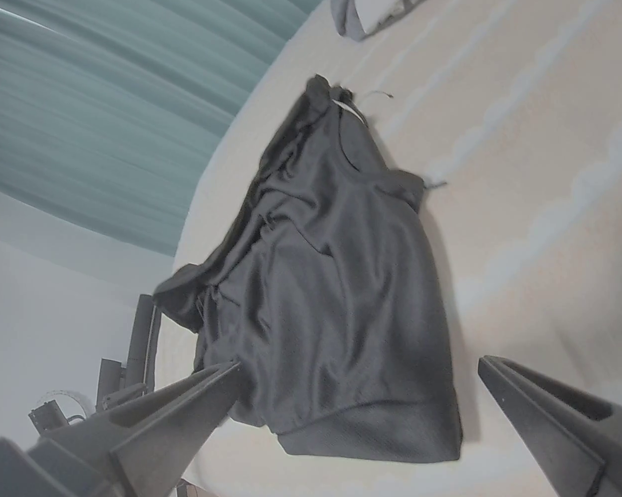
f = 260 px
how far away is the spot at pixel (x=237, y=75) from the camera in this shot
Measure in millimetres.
1353
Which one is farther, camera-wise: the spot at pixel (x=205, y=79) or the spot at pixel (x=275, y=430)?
spot at pixel (x=205, y=79)
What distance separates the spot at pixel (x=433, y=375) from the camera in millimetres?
106
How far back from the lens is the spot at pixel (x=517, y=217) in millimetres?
101
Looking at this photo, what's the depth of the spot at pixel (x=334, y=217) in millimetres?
193
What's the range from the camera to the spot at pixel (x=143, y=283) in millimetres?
2281
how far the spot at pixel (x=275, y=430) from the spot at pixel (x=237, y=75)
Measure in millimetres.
1714
